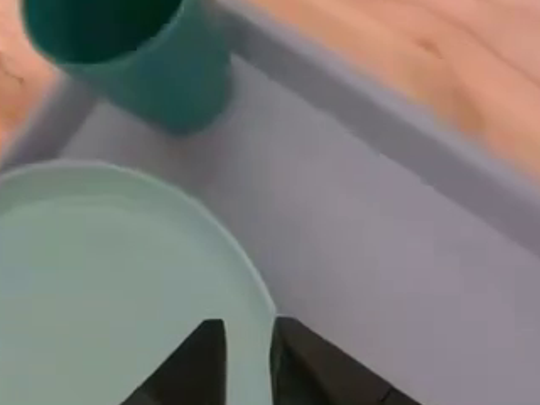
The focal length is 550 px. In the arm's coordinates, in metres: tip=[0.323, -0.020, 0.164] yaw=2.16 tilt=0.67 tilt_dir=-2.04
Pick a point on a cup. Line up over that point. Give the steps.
Cup: pixel (120, 16)
Spot straight below the gripper: (346, 359)
Gap right in the image ≈ -0.094 m
Gap up in the image ≈ 0.166 m
Image right, in the arm's axes = (cos(yaw), sin(yaw)) = (cos(2.16), sin(2.16)) = (-0.556, 0.831)
Image up, in the arm's axes = (-sin(yaw), cos(yaw)) = (-0.831, -0.556)
Move = gap right × image right + gap up × image up = -0.094 × (-0.556, 0.831) + 0.166 × (-0.831, -0.556) = (-0.086, -0.170) m
New position = tip + move = (0.323, -0.020) + (-0.086, -0.170) = (0.237, -0.190) m
Distance to move = √((-0.086)² + (-0.170)²) = 0.191 m
Lined up before the move (within 0.02 m)? 0.191 ≥ 0.02, so no
